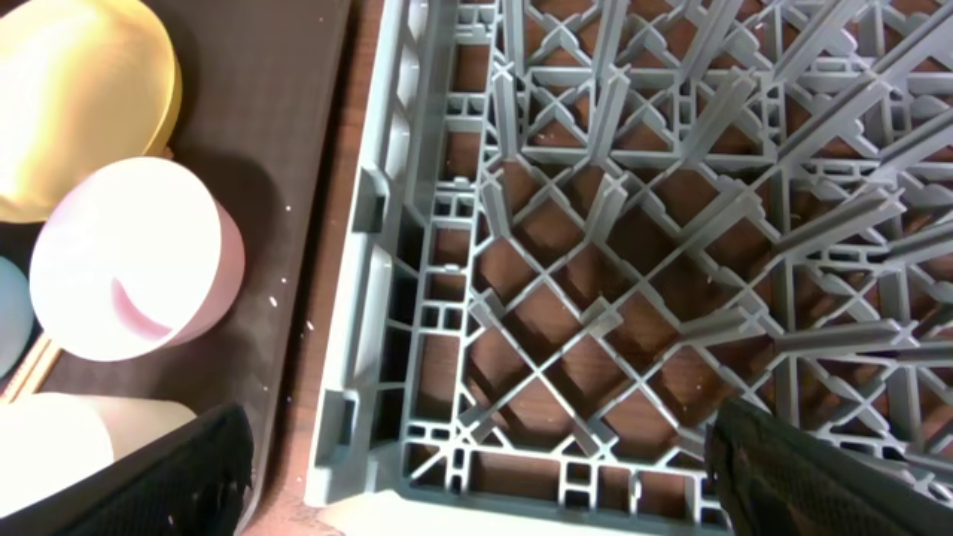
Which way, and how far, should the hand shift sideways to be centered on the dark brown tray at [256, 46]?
For the fingers to line up with the dark brown tray, the hand should shift 16 centimeters to the left.

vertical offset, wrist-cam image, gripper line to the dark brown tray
In the gripper frame, the vertical correction needed to align with the dark brown tray is 7 centimeters up.

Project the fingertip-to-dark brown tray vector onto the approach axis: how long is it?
To be level with the dark brown tray, the gripper must still advance 32 centimeters.

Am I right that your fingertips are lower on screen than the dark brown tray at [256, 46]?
Yes.

